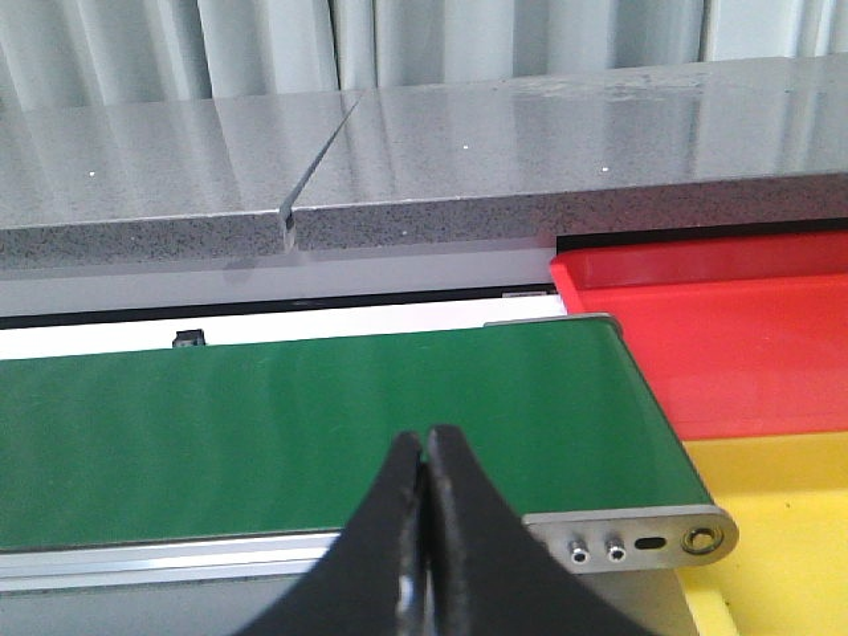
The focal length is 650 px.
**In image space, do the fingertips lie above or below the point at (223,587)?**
above

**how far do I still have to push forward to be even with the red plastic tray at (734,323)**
36.0 centimeters

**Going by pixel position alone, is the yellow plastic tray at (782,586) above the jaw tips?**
no

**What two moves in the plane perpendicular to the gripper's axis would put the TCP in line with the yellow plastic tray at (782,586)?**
15.6 centimeters right, 14.8 centimeters down

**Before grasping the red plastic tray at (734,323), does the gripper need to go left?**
no

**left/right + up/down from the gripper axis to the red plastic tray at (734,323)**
23.0 centimeters right, 11.7 centimeters down

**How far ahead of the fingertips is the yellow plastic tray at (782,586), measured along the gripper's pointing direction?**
13.1 centimeters

